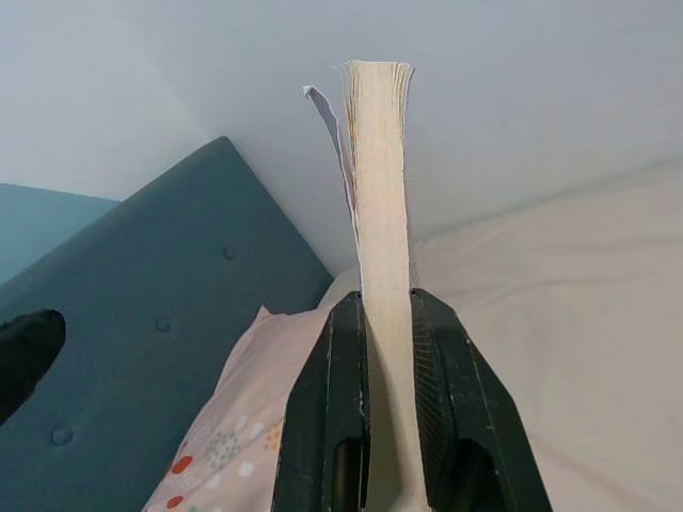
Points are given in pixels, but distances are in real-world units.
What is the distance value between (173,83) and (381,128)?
99.8 cm

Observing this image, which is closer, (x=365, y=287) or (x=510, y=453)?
(x=510, y=453)

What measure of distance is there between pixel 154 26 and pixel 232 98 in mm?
210

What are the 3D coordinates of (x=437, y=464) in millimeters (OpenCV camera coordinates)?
(15, 35, 70)

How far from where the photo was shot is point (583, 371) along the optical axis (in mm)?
517

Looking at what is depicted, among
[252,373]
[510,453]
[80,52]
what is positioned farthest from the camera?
[80,52]

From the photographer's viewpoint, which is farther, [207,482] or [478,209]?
[478,209]

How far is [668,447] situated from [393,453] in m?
0.466

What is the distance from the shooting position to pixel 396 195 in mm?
108

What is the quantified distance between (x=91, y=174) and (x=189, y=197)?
0.190 metres

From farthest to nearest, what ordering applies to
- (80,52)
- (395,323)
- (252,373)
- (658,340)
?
(80,52) > (252,373) > (658,340) > (395,323)

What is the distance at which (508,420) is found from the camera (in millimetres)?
68

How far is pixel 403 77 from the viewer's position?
0.120 m

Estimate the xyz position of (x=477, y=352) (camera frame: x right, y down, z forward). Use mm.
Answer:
(25, 19, 80)

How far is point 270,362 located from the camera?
2.247 ft

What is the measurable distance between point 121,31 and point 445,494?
1.064m

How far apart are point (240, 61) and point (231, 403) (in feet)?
2.160

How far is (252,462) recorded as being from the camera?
0.530m

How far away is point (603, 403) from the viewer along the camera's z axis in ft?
1.551

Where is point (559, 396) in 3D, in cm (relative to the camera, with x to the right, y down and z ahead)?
(26.0, 17.5, 50.9)

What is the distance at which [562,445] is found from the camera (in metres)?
0.463

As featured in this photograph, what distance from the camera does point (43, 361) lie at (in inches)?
6.82
